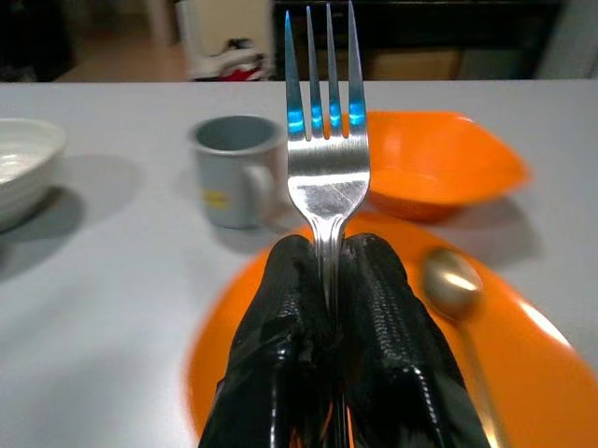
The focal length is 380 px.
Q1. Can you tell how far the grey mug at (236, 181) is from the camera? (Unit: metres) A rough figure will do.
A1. 0.30 m.

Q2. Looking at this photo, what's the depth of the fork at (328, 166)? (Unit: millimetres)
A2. 118 mm, roughly.

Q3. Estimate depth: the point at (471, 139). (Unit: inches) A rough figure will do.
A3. It's 15 in away.

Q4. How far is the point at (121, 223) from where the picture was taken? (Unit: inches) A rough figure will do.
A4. I'd estimate 13 in.

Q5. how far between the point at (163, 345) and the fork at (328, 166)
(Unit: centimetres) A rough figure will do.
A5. Roughly 18 cm in a straight line.

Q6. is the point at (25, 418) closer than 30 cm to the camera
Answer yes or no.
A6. yes

